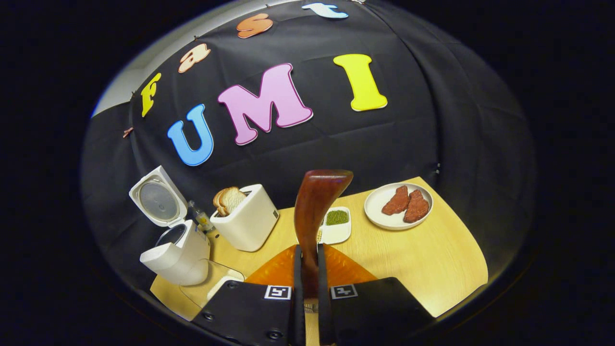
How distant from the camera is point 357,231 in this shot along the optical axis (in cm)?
37.1

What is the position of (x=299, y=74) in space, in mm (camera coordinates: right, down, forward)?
(-34, -458, 483)

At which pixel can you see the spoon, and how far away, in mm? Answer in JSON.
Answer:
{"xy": [314, 211], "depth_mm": 95}

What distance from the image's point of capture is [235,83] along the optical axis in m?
0.51

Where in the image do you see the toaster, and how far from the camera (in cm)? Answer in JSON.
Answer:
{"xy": [247, 218], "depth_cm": 41.2}

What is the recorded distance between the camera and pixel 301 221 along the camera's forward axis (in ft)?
0.33

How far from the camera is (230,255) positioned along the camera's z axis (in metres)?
0.42

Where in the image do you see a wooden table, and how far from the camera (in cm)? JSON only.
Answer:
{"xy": [423, 259], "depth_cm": 20.4}

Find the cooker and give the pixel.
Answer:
(175, 254)

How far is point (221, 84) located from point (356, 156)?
0.73 meters

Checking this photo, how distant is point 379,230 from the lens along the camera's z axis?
1.125 feet

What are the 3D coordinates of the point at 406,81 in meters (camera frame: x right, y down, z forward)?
(0.424, -0.464, 0.432)

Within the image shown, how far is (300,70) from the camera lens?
0.47 m

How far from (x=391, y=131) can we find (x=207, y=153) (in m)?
0.86

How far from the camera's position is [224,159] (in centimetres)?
66.6

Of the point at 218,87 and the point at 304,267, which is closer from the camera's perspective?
the point at 304,267

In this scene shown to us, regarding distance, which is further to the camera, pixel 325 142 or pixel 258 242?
pixel 325 142

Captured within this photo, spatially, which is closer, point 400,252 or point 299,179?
point 400,252

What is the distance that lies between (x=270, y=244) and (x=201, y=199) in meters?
0.62

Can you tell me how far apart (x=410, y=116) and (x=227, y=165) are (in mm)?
881

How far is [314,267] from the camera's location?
0.344 ft
